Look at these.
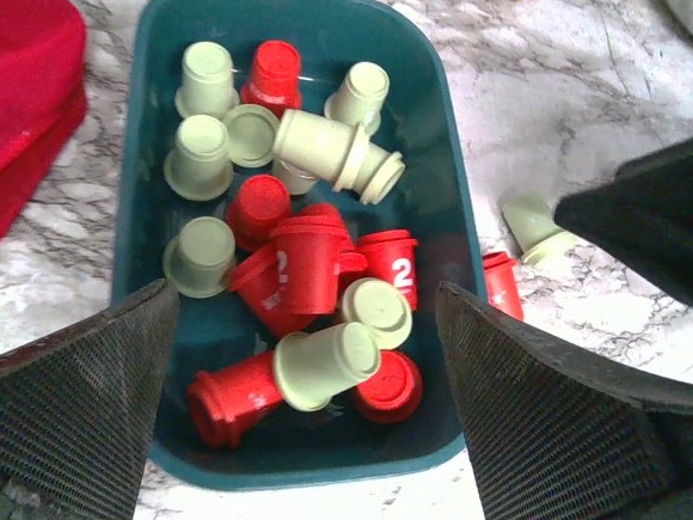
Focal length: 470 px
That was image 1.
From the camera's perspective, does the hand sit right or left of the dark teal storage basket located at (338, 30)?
Left
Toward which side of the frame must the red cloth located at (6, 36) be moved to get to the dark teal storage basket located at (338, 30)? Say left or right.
Right
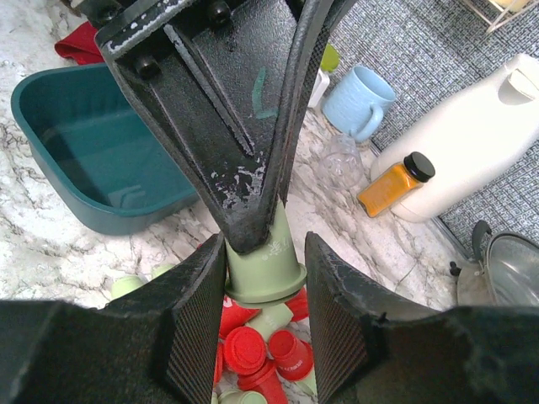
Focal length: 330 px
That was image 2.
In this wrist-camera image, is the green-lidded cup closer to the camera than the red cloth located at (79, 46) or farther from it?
Closer
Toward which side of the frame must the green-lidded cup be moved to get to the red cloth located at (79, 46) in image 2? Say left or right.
Left
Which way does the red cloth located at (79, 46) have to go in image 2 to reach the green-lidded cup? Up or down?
Down
